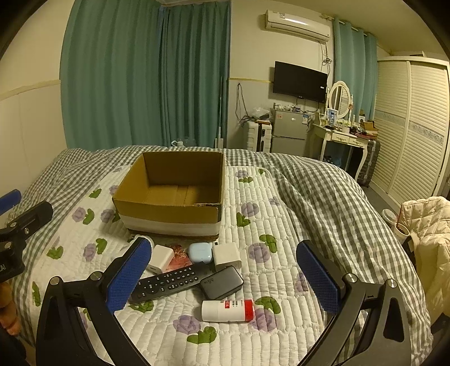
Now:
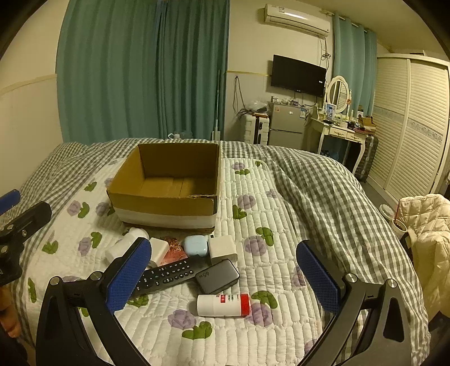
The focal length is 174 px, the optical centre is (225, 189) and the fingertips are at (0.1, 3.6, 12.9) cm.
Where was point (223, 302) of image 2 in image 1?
[227, 308]
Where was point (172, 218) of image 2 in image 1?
[177, 225]
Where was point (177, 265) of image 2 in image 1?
[182, 272]
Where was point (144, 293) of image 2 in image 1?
[149, 299]
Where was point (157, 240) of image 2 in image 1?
[162, 247]
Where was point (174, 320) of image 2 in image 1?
[179, 325]
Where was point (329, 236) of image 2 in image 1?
[331, 242]
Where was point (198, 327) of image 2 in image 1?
[203, 332]
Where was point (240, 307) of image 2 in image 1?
[244, 313]
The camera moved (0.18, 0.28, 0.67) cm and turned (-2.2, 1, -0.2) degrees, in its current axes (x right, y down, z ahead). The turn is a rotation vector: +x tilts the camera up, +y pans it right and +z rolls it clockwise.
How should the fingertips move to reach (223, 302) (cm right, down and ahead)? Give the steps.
In image 1: (227, 308)
Lens distortion: too large to triangulate
Estimated depth ≈ 20.7 cm
Right of the camera ≈ -0.3 cm
Down from the camera ≈ 16.0 cm
From the fingertips = (right, down, depth) − fingertips = (-0.3, 16.0, 20.7) − (0.1, 3.6, 12.9) = (-0.4, 12.4, 7.8) cm
Between the fingers? no
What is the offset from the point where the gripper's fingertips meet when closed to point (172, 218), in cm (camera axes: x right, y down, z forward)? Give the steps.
In image 1: (177, 225)
Lens distortion: small
Corrected for the turn = (177, 225) rotated by (2.2, -1, 0.2) degrees = (174, 218)
Disparity in x = 174 − 172 = 2 px, too small to triangulate
Estimated depth ≈ 31.4 cm
Right of the camera ≈ -9.9 cm
Down from the camera ≈ 5.5 cm
From the fingertips = (right, down, depth) − fingertips = (-9.9, 5.5, 31.4) − (0.1, 3.6, 12.9) = (-10.0, 1.9, 18.5) cm
Between the fingers? no
